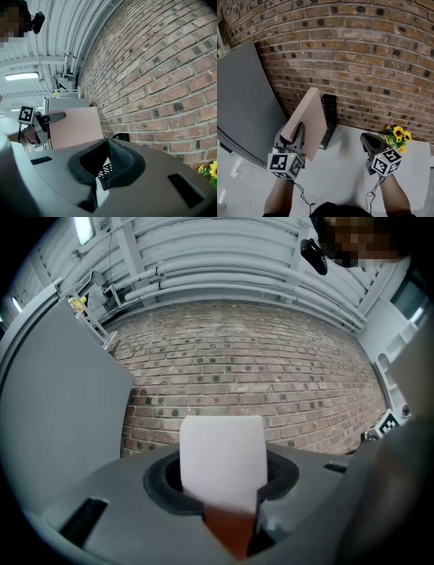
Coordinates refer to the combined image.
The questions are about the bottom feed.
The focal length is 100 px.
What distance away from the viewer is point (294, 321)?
79.3 centimetres

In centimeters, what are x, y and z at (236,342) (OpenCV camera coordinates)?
(11.9, -30.2, 63.2)

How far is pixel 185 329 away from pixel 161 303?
0.81 m

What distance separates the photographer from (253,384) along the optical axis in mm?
515

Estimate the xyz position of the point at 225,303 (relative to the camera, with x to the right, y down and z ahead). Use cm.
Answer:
(7.6, -90.7, 88.9)

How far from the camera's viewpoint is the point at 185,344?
62.7 centimetres

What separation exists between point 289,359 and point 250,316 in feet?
1.71

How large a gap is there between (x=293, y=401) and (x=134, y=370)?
97.5 centimetres

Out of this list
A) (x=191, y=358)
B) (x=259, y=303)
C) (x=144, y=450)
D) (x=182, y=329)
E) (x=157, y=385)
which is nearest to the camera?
(x=144, y=450)

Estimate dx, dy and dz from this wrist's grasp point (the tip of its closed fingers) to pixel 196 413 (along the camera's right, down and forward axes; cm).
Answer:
(-10.9, 5.7, 34.9)

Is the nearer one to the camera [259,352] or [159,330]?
[259,352]

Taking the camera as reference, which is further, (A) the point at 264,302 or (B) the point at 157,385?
(A) the point at 264,302

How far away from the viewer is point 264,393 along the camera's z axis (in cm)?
49.5

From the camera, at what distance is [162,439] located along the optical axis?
16.00 inches

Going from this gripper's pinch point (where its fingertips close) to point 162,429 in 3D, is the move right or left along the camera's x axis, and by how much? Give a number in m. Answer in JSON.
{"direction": "left", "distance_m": 0.268}

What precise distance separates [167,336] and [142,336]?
26.1 cm

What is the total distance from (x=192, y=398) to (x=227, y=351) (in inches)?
13.88

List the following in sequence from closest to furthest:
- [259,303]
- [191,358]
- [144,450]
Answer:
[144,450], [191,358], [259,303]

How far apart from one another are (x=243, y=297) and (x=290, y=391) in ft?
4.00

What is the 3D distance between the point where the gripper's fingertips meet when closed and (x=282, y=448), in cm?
6.2

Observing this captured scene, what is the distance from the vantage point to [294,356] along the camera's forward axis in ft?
1.96

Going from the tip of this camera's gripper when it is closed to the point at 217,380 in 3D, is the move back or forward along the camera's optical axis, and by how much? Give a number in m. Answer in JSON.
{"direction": "forward", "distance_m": 0.414}

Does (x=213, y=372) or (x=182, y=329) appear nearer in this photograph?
(x=213, y=372)

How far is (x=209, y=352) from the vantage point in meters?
0.60

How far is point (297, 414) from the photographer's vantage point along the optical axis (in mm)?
449

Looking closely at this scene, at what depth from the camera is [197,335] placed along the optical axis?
2.178 ft

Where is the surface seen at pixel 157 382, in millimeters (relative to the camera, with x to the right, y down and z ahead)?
(-336, -37, 521)
